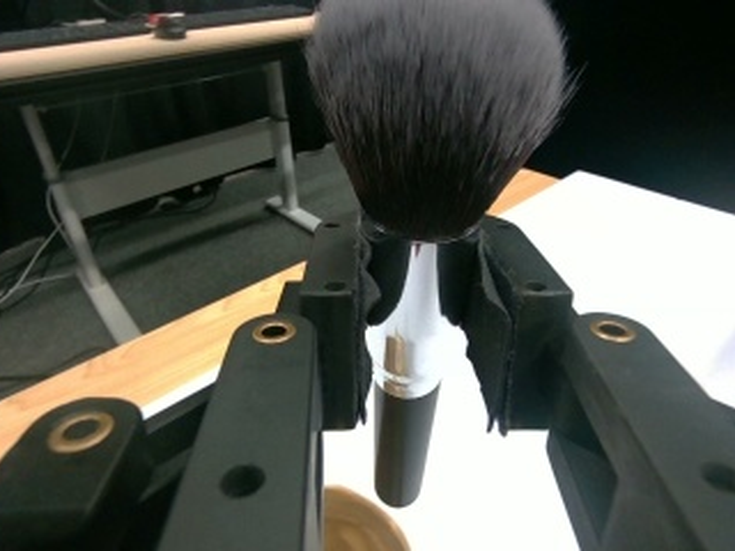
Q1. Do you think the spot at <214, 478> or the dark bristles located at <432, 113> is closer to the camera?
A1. the spot at <214, 478>

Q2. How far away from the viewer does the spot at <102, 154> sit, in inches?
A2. 67.2 inches

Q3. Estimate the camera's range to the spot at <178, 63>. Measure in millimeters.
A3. 1039 millimeters

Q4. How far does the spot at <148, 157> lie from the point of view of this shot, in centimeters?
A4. 164.4 centimeters

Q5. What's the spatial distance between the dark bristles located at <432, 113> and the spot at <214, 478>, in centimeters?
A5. 5.9 centimeters

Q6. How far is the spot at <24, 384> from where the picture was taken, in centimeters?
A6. 131.5 centimeters

